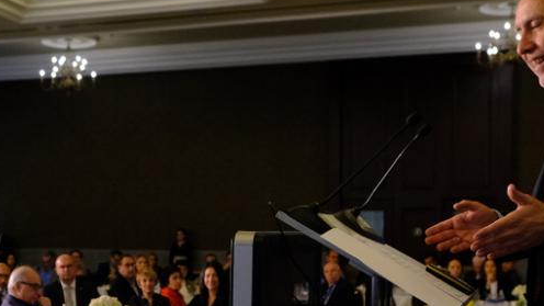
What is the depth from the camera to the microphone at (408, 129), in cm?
202.7
